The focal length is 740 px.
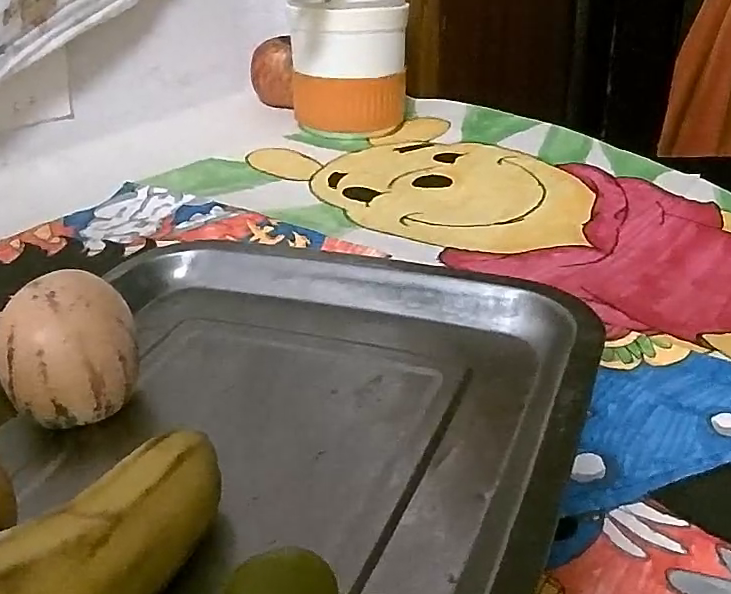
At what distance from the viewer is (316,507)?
0.201 meters

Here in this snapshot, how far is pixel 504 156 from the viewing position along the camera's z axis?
0.468m

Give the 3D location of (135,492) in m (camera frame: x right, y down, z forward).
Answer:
(-0.054, 0.045, 0.165)

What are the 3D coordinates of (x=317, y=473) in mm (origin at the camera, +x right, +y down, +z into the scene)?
(-14, 51, 213)

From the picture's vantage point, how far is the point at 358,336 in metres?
0.278

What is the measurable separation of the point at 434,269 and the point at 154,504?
0.161 metres

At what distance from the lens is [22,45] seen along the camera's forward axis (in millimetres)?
437

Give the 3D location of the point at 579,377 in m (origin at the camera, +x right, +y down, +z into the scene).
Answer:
(0.067, 0.023, 0.226)

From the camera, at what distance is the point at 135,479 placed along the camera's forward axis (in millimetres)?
169

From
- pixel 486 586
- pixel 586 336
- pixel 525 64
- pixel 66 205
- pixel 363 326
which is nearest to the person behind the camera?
pixel 486 586

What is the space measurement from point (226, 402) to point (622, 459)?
129 mm

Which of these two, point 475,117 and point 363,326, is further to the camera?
point 475,117

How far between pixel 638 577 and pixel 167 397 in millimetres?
162

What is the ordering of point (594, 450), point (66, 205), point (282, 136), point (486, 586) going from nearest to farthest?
1. point (486, 586)
2. point (594, 450)
3. point (66, 205)
4. point (282, 136)

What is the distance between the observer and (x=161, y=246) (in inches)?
13.19

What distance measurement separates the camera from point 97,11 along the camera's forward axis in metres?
0.474

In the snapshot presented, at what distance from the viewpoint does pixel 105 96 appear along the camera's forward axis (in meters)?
0.526

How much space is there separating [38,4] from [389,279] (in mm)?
318

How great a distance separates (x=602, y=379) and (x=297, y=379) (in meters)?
0.104

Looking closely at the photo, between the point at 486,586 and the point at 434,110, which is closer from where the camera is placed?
the point at 486,586

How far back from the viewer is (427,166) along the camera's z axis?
18.27 inches

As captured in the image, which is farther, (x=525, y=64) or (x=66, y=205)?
(x=525, y=64)

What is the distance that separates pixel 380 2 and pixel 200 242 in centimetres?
23.6
